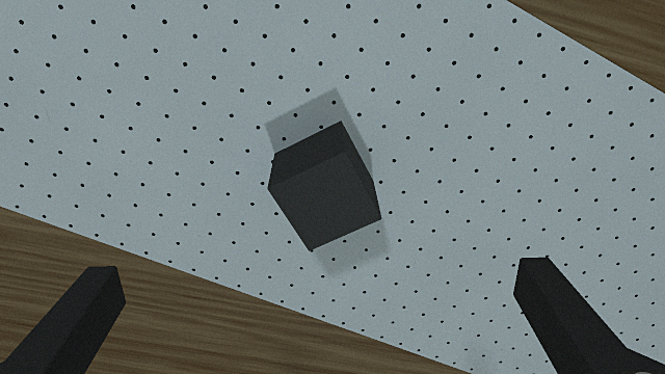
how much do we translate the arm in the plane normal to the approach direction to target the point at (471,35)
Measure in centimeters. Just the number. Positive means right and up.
7, 4
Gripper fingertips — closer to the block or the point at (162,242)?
block
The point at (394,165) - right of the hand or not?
Yes
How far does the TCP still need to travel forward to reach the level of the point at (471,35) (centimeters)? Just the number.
13
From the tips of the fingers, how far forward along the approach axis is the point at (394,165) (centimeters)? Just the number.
13
